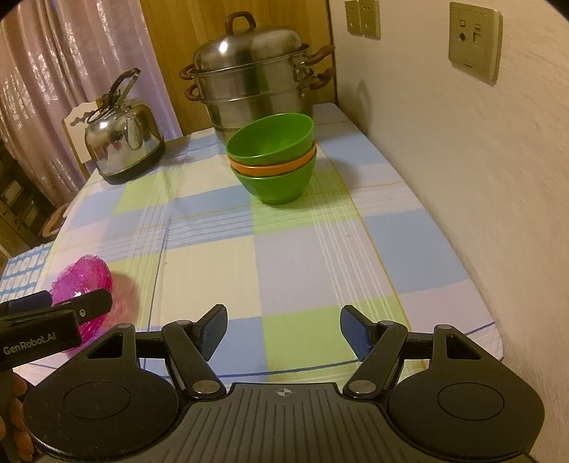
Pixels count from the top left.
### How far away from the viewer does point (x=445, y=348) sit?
6.8 cm

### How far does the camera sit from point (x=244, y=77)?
44.3 cm

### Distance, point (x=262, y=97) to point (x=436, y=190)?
37.8 cm

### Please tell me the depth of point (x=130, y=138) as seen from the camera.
54.6 cm

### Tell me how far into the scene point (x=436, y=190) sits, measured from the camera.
36.7 cm

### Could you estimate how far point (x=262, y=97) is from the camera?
48.2 cm

